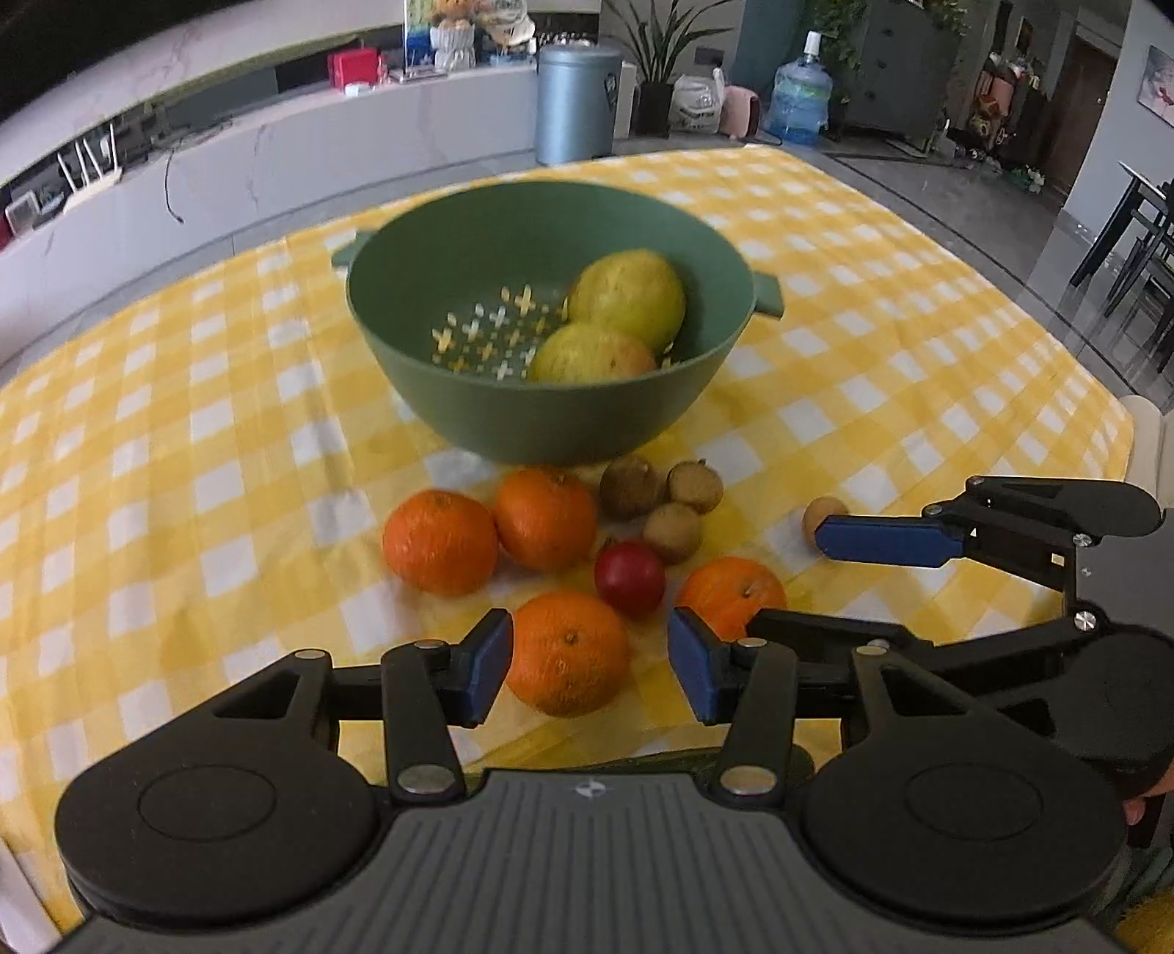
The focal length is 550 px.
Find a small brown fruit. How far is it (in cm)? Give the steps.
Pixel: (674, 525)
Edges: (654, 510), (696, 552)
Size in pixels = sqrt((696 - 654)^2 + (552 - 510)^2) = 59 px
Real size: about 2.5 cm
Depth = focal length * real size / size in pixels = 550 * 2.5 / 59 = 23.3 cm
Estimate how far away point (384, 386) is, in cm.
29.3
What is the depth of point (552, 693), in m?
0.179
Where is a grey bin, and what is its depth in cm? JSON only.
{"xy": [577, 78], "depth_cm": 122.6}
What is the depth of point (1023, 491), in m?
0.159
